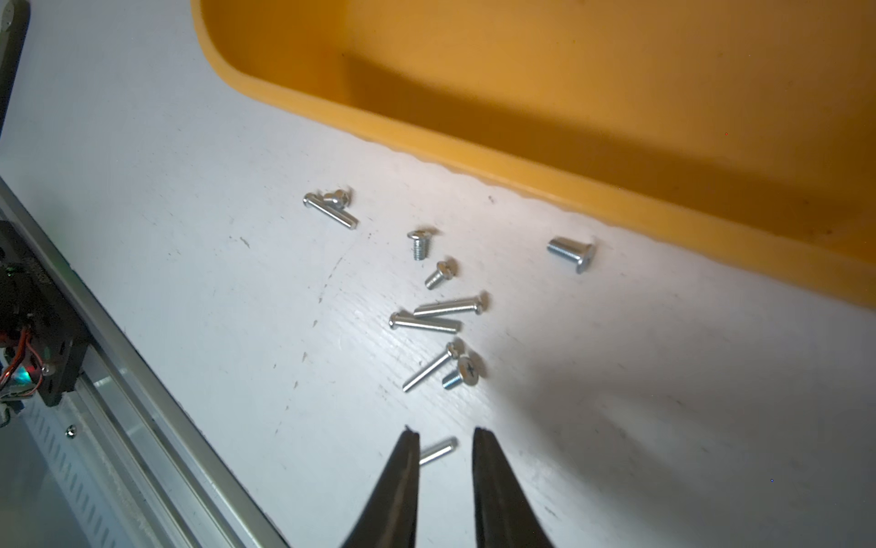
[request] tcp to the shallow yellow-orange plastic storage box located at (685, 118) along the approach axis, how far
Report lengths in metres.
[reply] The gripper's remaining advance to be level with the shallow yellow-orange plastic storage box located at (685, 118) is 0.056 metres.
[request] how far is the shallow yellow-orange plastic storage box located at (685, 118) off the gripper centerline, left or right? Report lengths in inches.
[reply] The lateral move that lines the hand up with the shallow yellow-orange plastic storage box located at (685, 118) is 3.4 inches right.
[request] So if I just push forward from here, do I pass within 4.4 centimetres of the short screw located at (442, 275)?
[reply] Yes
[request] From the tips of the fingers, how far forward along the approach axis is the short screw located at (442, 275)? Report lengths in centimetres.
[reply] The forward offset of the short screw located at (442, 275) from the gripper's fingertips along the gripper's axis is 5.8 centimetres.
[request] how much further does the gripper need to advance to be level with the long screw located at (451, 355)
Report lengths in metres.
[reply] In the pointing direction, the distance still to close between the jaws and the long screw located at (451, 355) is 0.042 metres.
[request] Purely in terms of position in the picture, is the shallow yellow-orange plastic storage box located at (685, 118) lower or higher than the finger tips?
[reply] In the picture, the shallow yellow-orange plastic storage box located at (685, 118) appears higher than the finger tips.
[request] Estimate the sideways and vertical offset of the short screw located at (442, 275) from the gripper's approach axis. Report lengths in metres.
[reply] The alignment correction needed for the short screw located at (442, 275) in the gripper's frame is 0.001 metres right and 0.027 metres up.
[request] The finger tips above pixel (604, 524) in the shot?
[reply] Yes.
